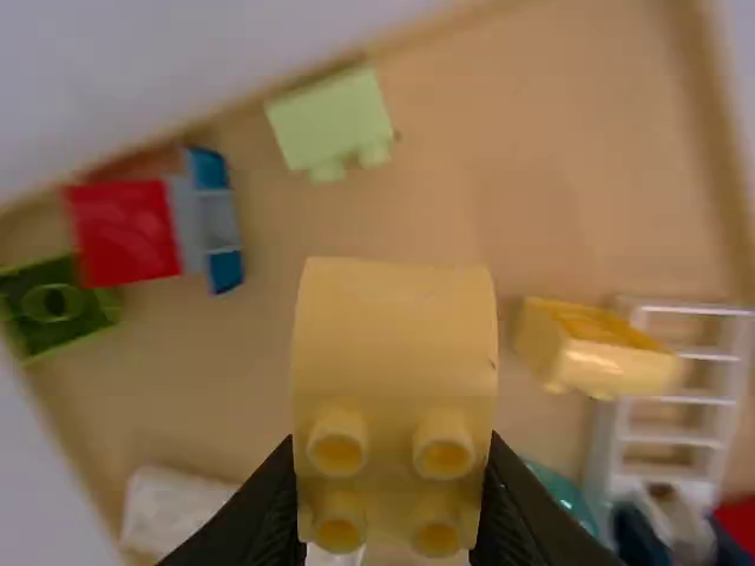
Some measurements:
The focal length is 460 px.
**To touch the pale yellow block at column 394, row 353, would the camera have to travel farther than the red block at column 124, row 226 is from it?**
no

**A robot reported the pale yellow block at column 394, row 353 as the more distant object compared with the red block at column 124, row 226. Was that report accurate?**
no

